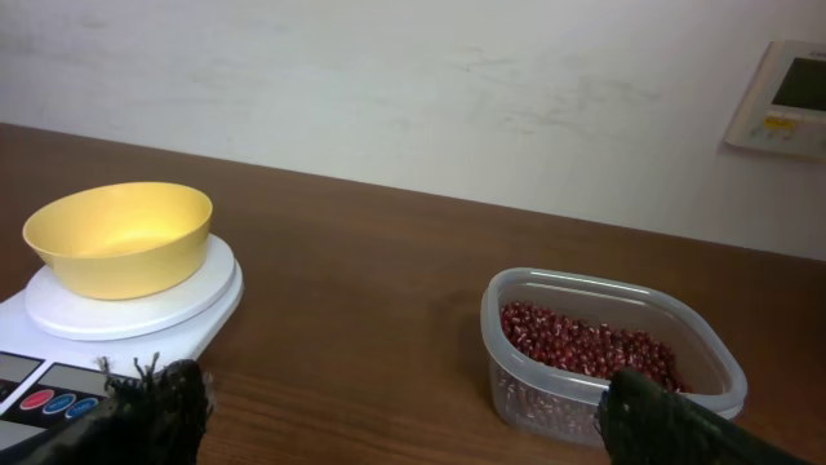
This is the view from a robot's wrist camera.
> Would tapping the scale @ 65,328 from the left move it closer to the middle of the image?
yes
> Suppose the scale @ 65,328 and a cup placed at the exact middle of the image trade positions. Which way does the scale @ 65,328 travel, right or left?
right
